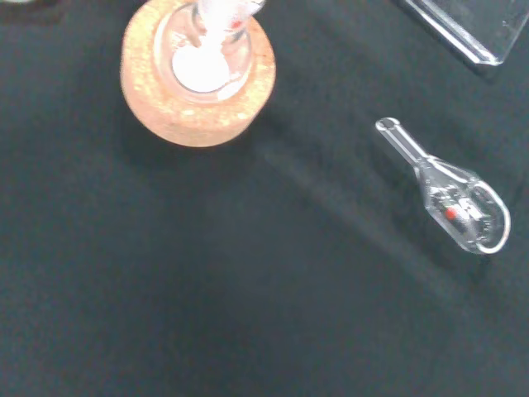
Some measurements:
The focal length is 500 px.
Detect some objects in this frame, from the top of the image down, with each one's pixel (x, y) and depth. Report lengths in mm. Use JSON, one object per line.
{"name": "clear plastic tray", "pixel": [485, 31], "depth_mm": 368}
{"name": "clear glass flask", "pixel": [202, 50], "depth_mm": 255}
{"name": "cork ring stand", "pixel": [177, 120], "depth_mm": 251}
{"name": "clear glass scoop", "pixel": [463, 204], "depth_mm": 311}

